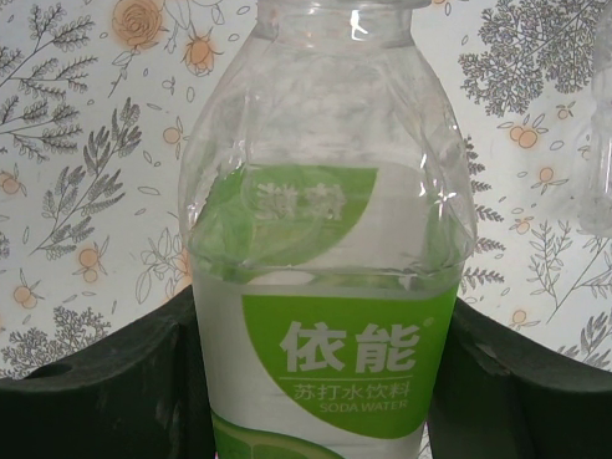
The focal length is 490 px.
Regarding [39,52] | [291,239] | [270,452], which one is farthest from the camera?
[39,52]

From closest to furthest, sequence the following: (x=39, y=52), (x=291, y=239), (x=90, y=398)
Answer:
1. (x=90, y=398)
2. (x=291, y=239)
3. (x=39, y=52)

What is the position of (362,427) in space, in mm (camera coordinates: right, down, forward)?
(12, 42, 103)

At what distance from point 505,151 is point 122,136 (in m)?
0.222

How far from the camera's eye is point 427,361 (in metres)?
0.097

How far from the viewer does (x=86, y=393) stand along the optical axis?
2.41 inches

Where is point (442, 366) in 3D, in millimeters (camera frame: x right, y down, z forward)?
(28, 29, 101)

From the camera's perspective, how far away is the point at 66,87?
0.902 ft

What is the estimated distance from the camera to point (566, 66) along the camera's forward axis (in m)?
0.271

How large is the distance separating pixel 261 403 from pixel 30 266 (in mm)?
251

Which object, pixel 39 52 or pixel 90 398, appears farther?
pixel 39 52

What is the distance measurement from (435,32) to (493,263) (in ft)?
0.457

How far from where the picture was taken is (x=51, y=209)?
0.289 m

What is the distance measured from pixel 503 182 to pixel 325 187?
23.0 centimetres

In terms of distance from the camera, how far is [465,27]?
0.267 meters

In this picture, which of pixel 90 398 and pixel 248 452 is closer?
pixel 90 398

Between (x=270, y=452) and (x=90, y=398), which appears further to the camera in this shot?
(x=270, y=452)

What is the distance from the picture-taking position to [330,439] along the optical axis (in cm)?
10.4

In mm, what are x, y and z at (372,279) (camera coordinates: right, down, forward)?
(12, 9, 86)

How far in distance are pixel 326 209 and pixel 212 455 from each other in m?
0.074

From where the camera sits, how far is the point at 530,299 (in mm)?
298

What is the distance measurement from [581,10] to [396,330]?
0.867 ft

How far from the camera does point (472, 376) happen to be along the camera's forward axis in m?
0.081
